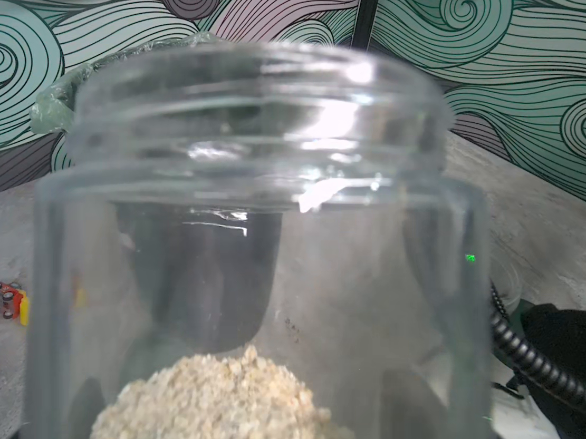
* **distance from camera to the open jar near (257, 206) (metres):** 0.056
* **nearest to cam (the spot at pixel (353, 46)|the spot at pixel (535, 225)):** spot at pixel (535, 225)
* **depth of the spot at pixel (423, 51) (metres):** 0.811
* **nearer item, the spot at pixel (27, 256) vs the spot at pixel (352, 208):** spot at pixel (352, 208)
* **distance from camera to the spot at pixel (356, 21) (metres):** 0.853
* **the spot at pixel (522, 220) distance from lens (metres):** 0.591
